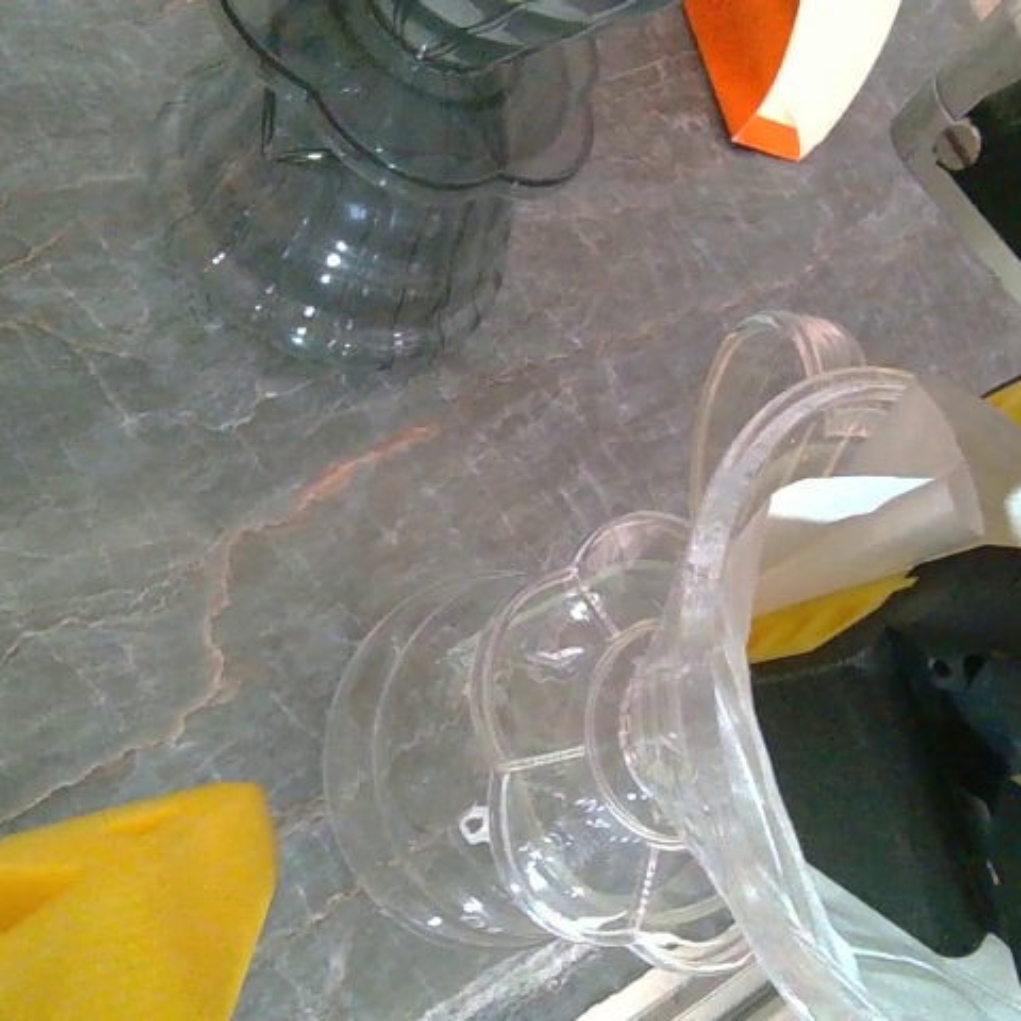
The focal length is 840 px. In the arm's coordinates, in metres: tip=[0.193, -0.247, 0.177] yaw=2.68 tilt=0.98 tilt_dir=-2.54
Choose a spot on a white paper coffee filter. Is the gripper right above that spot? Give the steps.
White paper coffee filter: at (875, 511)
Going straight down, the gripper lands at: (272, 824)
Gap right in the image ≈ 0.047 m
Gap up in the image ≈ 0.046 m
Image right, in the arm's axes = (cos(yaw), sin(yaw)) = (cos(2.68), sin(2.68)) = (-0.895, 0.445)
Image up, in the arm's axes = (-sin(yaw), cos(yaw)) = (-0.445, -0.895)
Move = gap right × image right + gap up × image up = 0.047 × (-0.895, 0.445) + 0.046 × (-0.445, -0.895) = (-0.063, -0.020) m
Target = tip + move = (0.193, -0.247) + (-0.063, -0.020) = (0.130, -0.267) m
Length of the move = √((-0.063)² + (-0.020)²) = 0.066 m
Lined up (within 0.02 m)? 0.066 ≥ 0.02, so no
